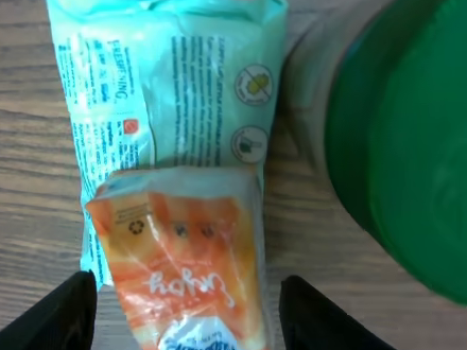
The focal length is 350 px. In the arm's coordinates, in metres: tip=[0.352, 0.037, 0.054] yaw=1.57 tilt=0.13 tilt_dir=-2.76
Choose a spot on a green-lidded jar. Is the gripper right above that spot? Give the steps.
Green-lidded jar: at (408, 92)
Spot straight below the gripper: (192, 273)
Offset right in the picture ~ 0.035 m
Offset up in the picture ~ 0.057 m
Picture right, in the arm's axes = (cos(yaw), sin(yaw)) = (cos(1.57), sin(1.57)) = (0.001, 1.000)
Picture up, in the arm's axes = (-sin(yaw), cos(yaw)) = (-1.000, 0.001)
Move = offset right * picture right + offset up * picture up = 0.035 * (0.001, 1.000) + 0.057 * (-1.000, 0.001) = (-0.057, 0.035) m
Goal = tip + move = (0.352, 0.037) + (-0.057, 0.035) = (0.295, 0.072) m
Distance to move = sqrt((-0.057)**2 + 0.035**2) = 0.067 m
Lined up (within 0.02 m)? 0.067 >= 0.02, so no
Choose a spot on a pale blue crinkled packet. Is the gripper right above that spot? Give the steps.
Pale blue crinkled packet: at (169, 56)
Spot straight below the gripper: (192, 273)
Offset right in the picture ~ -0.009 m
Offset up in the picture ~ 0.062 m
Picture right, in the arm's axes = (cos(yaw), sin(yaw)) = (cos(1.57), sin(1.57)) = (0.001, 1.000)
Picture up, in the arm's axes = (-sin(yaw), cos(yaw)) = (-1.000, 0.001)
Move = offset right * picture right + offset up * picture up = -0.009 * (0.001, 1.000) + 0.062 * (-1.000, 0.001) = (-0.062, -0.009) m
Goal = tip + move = (0.352, 0.037) + (-0.062, -0.009) = (0.290, 0.028) m
Distance to move = sqrt((-0.062)**2 + (-0.009)**2) = 0.063 m
Lined up (within 0.02 m)? 0.063 >= 0.02, so no
